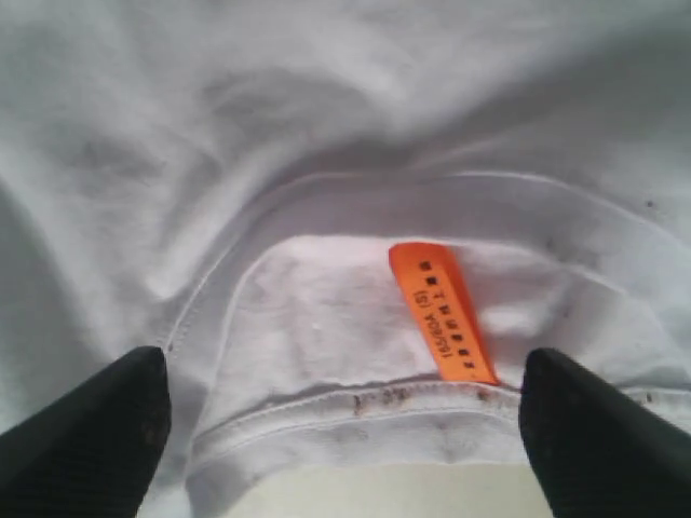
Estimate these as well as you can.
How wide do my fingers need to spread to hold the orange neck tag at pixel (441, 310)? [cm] Roughly 1.6 centimetres.
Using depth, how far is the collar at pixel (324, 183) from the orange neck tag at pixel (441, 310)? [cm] Around 4.7 centimetres.
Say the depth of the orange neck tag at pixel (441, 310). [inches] Estimated at 5.8 inches.
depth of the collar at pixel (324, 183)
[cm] The camera is 14.5 centimetres from the collar at pixel (324, 183).
